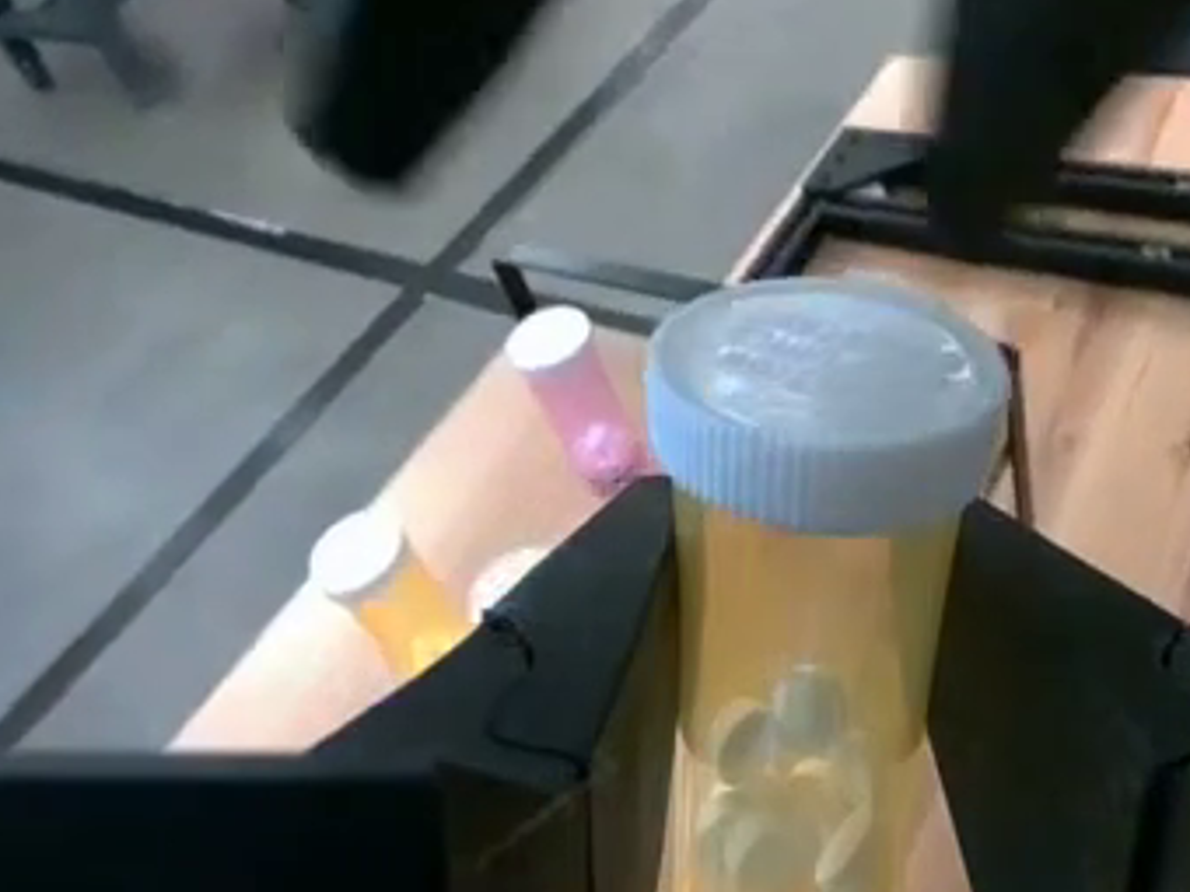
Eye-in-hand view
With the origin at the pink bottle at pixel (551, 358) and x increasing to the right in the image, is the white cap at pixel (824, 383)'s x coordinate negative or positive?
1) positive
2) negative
1
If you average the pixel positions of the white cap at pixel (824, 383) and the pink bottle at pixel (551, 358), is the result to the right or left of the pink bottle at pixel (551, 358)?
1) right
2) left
1
